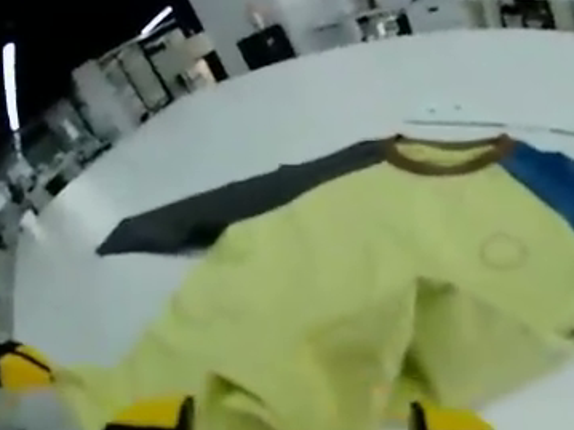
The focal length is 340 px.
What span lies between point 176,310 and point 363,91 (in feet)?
1.56

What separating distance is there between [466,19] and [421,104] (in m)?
1.93

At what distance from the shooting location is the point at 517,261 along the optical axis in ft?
0.58

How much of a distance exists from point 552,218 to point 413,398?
6.60 inches

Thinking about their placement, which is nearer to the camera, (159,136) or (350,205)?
(350,205)

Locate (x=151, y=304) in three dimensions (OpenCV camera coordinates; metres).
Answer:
(-0.142, 0.090, 0.318)

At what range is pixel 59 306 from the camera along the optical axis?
41.9cm

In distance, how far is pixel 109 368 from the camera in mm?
262

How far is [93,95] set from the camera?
16.166 ft

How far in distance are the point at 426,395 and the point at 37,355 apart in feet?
1.00

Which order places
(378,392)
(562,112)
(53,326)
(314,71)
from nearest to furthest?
(378,392), (562,112), (53,326), (314,71)

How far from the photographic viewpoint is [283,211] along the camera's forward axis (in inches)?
13.28

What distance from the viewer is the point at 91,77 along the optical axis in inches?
190.45

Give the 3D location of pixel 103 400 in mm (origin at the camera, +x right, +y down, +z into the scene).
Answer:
(-158, 152, 220)

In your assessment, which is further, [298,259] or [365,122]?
[365,122]

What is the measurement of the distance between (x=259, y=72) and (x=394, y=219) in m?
1.15

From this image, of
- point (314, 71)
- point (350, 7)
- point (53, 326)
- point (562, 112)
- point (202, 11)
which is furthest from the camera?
point (202, 11)

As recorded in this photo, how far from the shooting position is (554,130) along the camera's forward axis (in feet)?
0.88

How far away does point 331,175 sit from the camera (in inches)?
14.13

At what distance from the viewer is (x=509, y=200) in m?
0.22

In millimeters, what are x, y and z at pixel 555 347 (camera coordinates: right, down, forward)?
(135, 63, 118)

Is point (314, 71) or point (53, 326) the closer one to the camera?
point (53, 326)

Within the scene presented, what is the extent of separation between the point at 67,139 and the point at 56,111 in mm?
572
